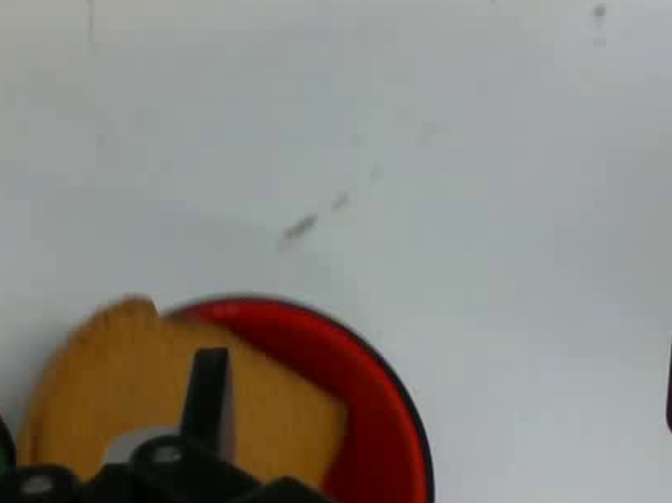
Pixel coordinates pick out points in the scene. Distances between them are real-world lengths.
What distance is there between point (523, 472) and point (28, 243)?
27.2 centimetres

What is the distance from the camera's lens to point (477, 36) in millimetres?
567

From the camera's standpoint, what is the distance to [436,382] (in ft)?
1.656

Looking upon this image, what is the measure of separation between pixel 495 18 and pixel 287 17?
0.390 feet

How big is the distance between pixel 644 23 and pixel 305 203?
22.9 centimetres

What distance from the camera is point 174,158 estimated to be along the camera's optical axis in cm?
52.0

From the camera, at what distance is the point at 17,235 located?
1.630 ft

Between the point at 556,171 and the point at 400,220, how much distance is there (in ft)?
0.306

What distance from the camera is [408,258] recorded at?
0.525 m

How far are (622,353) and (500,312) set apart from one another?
6.5cm

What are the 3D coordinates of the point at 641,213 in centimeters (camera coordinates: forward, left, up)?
(55.3, -16.6, 2.1)

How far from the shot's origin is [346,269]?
518 millimetres

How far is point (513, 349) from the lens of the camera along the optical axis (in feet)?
1.694

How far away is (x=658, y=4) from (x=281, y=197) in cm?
25.3

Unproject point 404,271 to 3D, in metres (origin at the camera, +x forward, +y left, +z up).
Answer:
(0.522, -0.036, -0.010)

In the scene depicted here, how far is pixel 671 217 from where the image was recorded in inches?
21.86

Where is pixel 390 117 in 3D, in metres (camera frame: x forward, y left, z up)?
(0.546, -0.030, 0.074)

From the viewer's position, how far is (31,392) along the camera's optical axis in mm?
475
